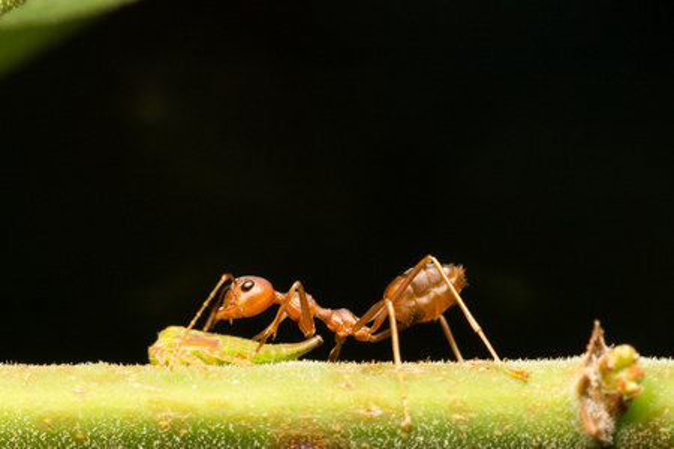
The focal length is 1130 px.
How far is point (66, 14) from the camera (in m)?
0.029
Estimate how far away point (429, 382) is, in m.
0.025
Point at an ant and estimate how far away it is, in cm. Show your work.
Pixel: (342, 322)
Endpoints: (201, 307), (527, 373)
Apparent span = √((527 - 201)² + (373 - 307)²) = 333 px
Actual span ≈ 1.1 cm
Distance from the camera = focal length · actual span / apparent span = 1130 · 1.1 / 333 = 3.7 cm
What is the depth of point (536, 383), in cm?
2.5
